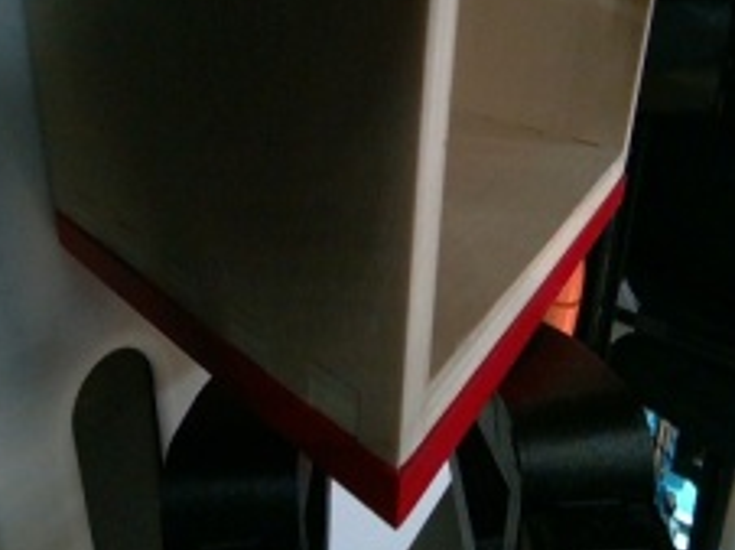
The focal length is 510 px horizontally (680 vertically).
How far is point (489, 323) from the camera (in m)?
0.073
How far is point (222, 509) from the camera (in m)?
0.070
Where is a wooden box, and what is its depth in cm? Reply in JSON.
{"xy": [336, 144], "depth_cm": 5.3}
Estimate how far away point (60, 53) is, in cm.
8.2
